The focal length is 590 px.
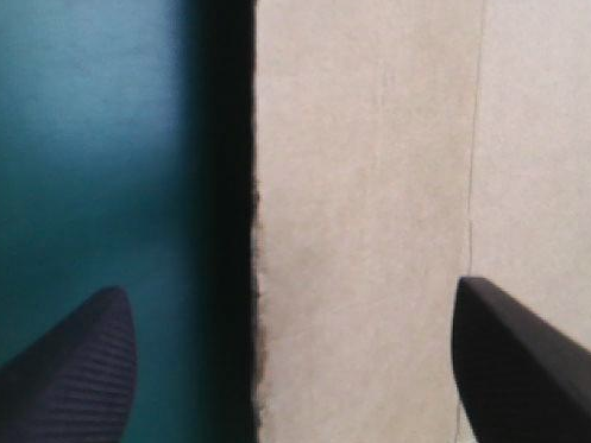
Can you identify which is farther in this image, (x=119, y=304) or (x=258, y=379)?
(x=258, y=379)

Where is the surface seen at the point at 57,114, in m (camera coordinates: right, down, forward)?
(-0.058, -0.026, 0.142)

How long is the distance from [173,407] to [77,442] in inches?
3.35

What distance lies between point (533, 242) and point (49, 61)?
0.188 metres

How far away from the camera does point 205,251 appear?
0.556 feet

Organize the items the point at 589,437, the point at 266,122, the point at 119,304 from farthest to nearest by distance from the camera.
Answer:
the point at 266,122 → the point at 119,304 → the point at 589,437

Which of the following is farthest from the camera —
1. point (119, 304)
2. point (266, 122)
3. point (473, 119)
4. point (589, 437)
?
point (473, 119)

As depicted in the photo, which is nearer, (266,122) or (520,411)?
(520,411)

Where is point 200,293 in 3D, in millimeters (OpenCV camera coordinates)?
(-27, 21, 172)

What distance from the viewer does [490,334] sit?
102 mm

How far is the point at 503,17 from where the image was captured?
0.203 metres

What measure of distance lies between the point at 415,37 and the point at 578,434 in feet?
0.445

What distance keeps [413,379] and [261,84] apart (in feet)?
0.407

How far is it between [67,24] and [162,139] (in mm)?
36

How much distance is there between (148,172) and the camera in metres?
0.156

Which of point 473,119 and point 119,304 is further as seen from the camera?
point 473,119

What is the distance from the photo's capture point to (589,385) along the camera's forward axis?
0.081 m

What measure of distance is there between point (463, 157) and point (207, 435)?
12.4 cm

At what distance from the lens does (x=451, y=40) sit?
0.191 m

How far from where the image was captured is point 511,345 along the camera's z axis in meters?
0.094

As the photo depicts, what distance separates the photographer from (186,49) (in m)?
0.153

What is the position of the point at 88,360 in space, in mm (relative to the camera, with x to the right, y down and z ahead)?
(-33, 22, 97)

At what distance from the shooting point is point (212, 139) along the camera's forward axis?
0.533 ft
